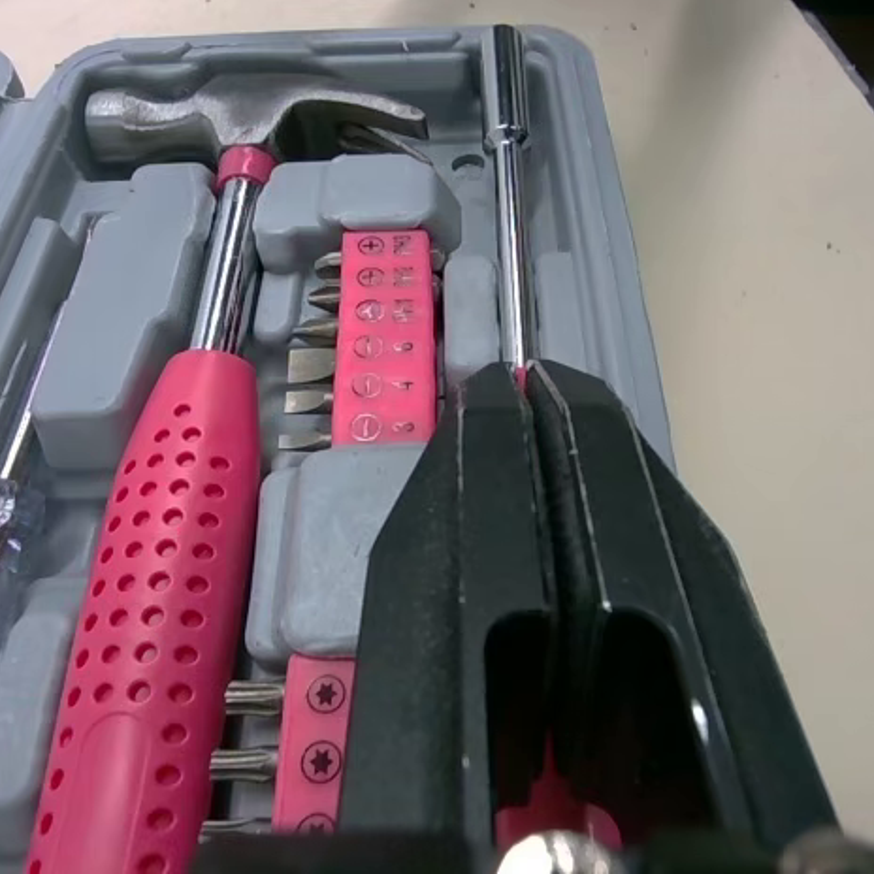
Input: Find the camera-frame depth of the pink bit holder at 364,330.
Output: I'd estimate 115 mm.
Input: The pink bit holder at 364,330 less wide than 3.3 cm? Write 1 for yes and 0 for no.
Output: 1
